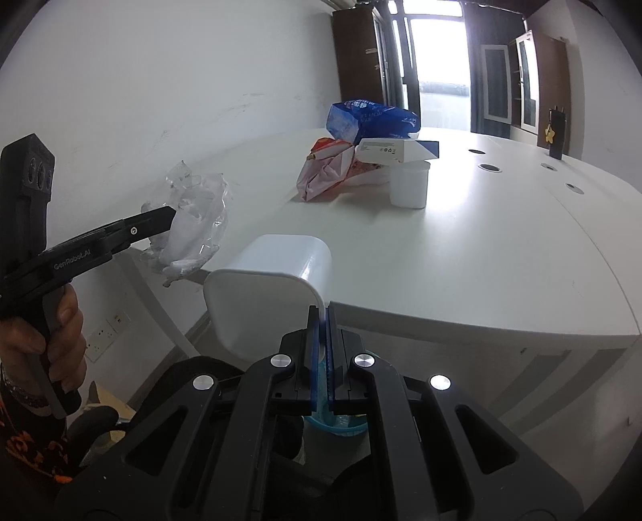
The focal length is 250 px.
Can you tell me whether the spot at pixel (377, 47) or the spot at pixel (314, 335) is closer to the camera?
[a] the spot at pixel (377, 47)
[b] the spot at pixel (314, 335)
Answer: b
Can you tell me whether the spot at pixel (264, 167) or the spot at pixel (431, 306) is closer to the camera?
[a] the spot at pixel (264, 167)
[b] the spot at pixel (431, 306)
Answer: b
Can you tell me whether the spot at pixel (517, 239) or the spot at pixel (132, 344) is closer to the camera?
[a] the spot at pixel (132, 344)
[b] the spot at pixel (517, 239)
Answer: b
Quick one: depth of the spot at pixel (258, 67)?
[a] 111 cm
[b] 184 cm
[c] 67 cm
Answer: a
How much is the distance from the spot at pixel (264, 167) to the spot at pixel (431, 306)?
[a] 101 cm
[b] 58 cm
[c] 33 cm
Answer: b
